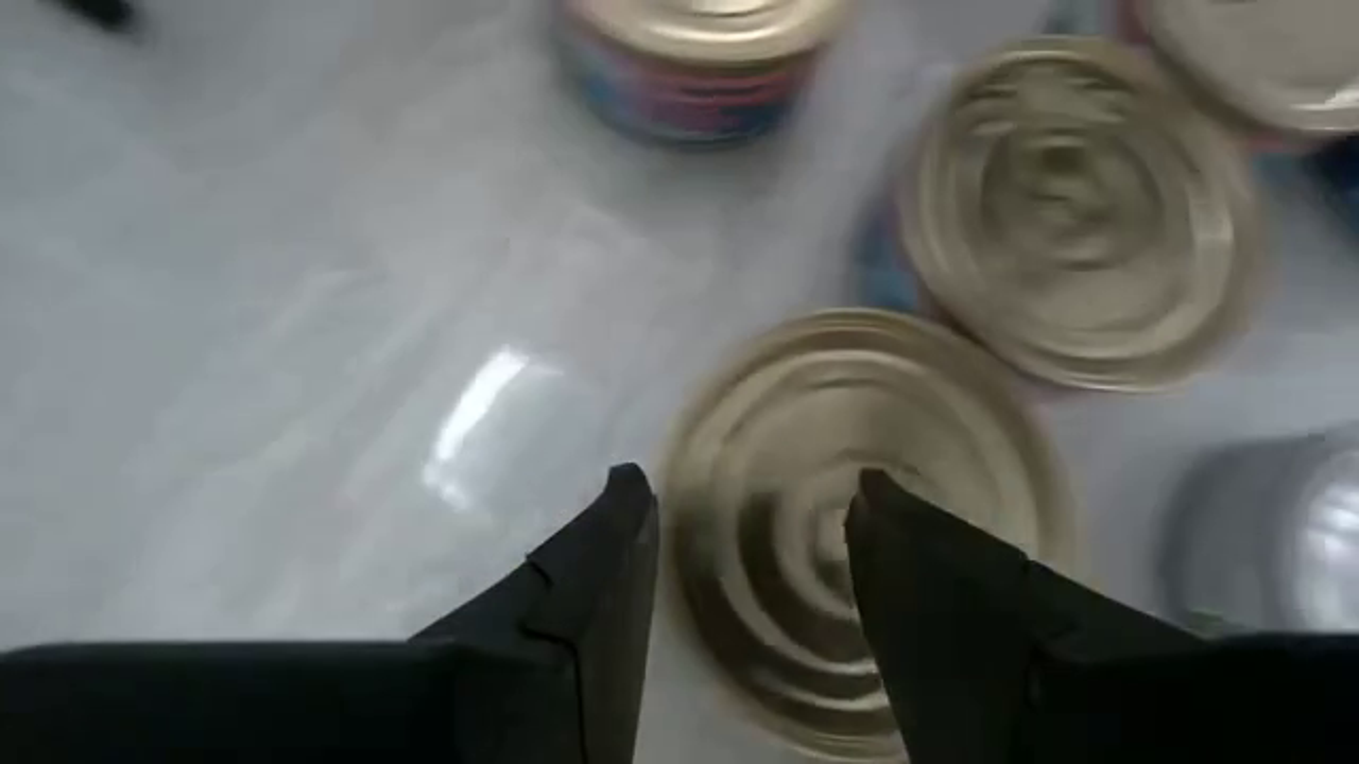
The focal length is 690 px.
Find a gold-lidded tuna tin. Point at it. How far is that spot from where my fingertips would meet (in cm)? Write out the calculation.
Where the fingertips would meet: at (749, 509), depth ≈ 11.0 cm
Gold-lidded tuna tin: at (856, 391), depth ≈ 14.1 cm
Forward = object depth - fingertip depth = 14.1 - 11.0 = 3.1 cm
Right of the fingertips ≈ 2.5 cm
Down from the fingertips ≈ -1.9 cm
Total distance = √(forward² + right² + down²) = √(3.1² + 2.5² + (-1.9)²) = 4.4 cm
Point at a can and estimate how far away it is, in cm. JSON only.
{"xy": [691, 66], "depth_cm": 16.0}
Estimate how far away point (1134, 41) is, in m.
0.177
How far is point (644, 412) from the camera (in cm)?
18.2
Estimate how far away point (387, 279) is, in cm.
17.9
